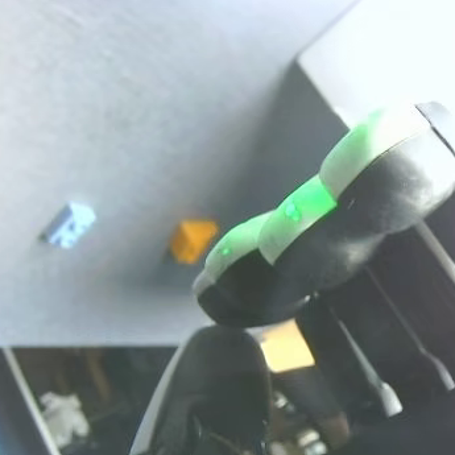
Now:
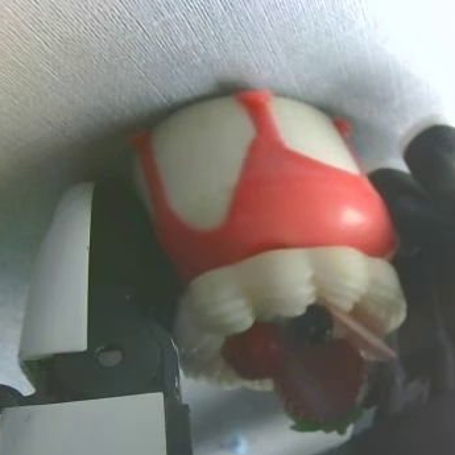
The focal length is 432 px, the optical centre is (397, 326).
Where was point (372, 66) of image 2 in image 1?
out of view
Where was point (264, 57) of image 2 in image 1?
out of view
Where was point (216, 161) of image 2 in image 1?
out of view
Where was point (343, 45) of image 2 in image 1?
out of view
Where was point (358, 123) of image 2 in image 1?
out of view
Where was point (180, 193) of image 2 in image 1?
out of view
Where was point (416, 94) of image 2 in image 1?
out of view
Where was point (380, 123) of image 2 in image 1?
out of view
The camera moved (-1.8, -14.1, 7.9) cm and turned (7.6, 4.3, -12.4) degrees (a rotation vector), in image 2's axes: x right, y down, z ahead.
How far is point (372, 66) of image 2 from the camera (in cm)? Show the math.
Match in image 1: out of view, so can't triangulate
Depth ~ 10.5 cm
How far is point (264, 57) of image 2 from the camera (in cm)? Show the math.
Match in image 1: out of view, so can't triangulate
Depth ~ 9.1 cm
